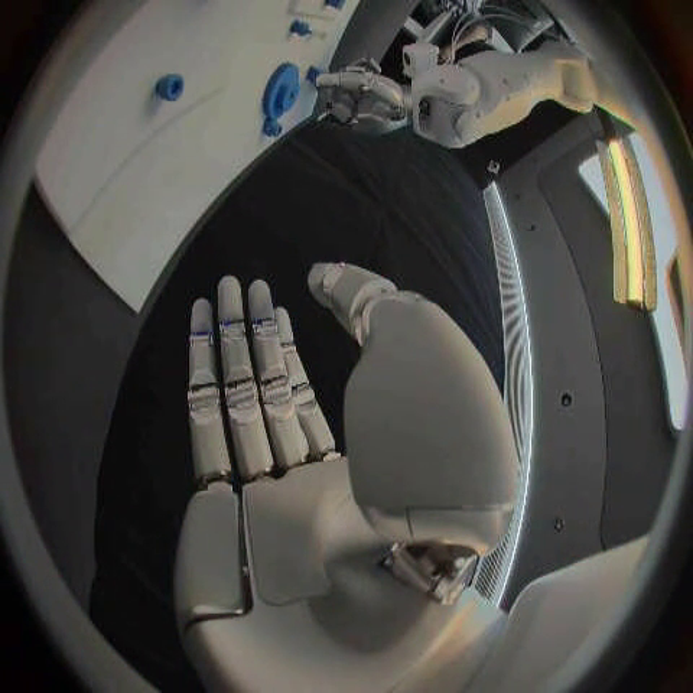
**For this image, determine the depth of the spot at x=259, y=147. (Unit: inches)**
8.0 inches

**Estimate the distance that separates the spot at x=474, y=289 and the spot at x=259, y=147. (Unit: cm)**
133.9 centimeters

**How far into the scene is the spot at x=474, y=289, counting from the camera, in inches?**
43.1 inches

